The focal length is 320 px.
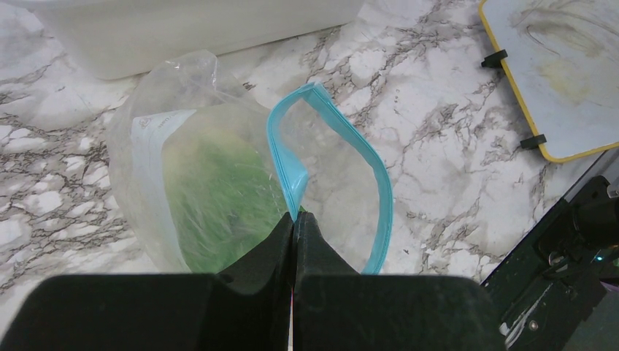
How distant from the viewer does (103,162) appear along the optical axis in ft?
1.107

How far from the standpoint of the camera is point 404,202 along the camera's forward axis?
1.346 feet

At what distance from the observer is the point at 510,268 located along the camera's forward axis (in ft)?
1.371

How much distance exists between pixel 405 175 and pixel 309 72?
19.1 centimetres

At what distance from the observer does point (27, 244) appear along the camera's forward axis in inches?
11.76

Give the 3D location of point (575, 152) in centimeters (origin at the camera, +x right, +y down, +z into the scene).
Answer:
(37.0, -3.8, 44.0)

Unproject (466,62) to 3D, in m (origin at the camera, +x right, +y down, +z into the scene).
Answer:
(0.253, -0.192, 0.516)

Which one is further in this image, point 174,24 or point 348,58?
point 348,58

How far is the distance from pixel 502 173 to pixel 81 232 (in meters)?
0.537

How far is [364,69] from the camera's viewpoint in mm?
460

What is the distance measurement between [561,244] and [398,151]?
26.6 cm

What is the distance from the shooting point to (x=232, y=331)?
4.3 centimetres

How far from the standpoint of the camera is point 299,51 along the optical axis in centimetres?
44.2

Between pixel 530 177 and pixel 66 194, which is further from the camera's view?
pixel 530 177

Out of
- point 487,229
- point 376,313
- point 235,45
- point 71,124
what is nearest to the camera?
point 376,313

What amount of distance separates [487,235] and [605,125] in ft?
0.726

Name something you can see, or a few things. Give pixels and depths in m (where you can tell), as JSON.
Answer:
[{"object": "bag", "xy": [146, 146]}, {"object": "table", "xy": [438, 110], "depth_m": 0.471}]

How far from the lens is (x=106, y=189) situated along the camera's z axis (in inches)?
12.99
